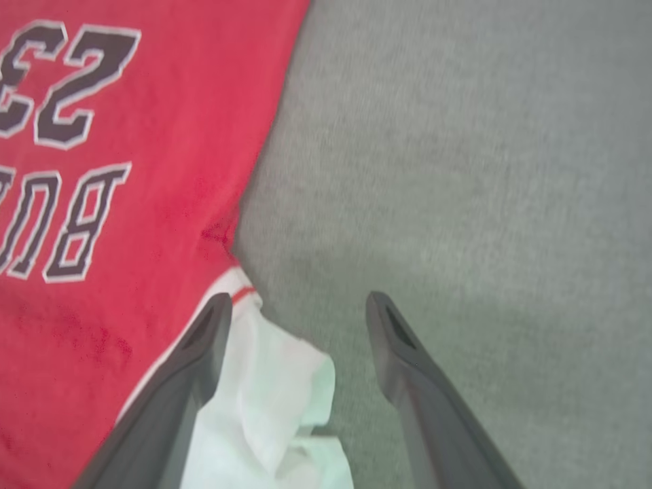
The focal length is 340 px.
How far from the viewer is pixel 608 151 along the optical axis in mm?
176

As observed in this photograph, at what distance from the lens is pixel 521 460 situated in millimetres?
148

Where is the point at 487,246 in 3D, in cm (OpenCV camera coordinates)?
(7.5, 0.1, 16.5)

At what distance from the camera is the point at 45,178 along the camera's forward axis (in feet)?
0.587

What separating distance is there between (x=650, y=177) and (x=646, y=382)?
3.76 inches

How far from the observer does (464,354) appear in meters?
0.156

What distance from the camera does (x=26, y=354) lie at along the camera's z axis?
15.4cm

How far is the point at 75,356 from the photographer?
15.7 cm

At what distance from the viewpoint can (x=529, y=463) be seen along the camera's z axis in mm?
148

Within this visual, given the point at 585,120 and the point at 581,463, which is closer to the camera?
the point at 581,463

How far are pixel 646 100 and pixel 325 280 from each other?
191 mm

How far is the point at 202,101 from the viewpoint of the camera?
0.182 metres

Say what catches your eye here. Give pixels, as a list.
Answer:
- sleeve (269, 387)

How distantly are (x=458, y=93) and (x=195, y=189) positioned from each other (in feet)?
0.485

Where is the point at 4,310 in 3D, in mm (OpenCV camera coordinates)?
(-171, 36, 160)

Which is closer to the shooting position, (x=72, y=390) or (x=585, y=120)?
(x=72, y=390)

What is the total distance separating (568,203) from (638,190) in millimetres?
35

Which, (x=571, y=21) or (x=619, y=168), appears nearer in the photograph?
(x=619, y=168)
